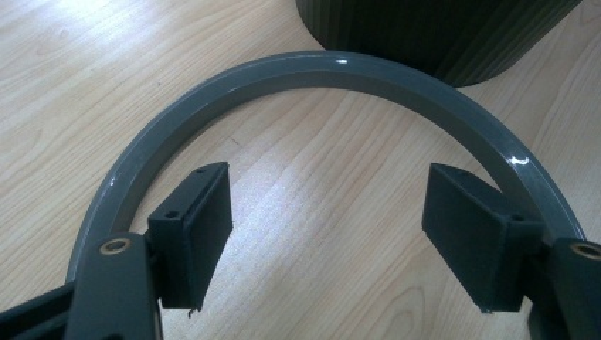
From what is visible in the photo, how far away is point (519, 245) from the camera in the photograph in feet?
0.23

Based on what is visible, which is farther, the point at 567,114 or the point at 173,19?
the point at 173,19

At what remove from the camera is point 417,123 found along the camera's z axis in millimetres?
204

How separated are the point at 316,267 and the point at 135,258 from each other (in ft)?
0.37

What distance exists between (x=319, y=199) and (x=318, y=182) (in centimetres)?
1.1

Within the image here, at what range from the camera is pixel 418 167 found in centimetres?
19.1

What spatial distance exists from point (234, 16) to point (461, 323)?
255 mm

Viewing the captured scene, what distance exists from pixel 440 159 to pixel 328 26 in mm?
116

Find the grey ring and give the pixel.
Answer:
[340, 70]

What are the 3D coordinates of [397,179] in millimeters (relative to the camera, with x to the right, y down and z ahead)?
(59, 6, 188)

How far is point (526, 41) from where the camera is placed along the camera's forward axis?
189mm

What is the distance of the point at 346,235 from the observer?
6.83 inches

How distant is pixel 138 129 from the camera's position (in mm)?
199

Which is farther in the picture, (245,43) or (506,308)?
(245,43)

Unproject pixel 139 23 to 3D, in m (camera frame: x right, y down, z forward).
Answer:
(-0.124, -0.113, 0.236)

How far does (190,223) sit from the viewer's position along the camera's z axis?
7.3 cm

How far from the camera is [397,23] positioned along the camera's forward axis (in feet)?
0.57

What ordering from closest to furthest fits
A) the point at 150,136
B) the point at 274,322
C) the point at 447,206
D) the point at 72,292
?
the point at 72,292
the point at 447,206
the point at 274,322
the point at 150,136
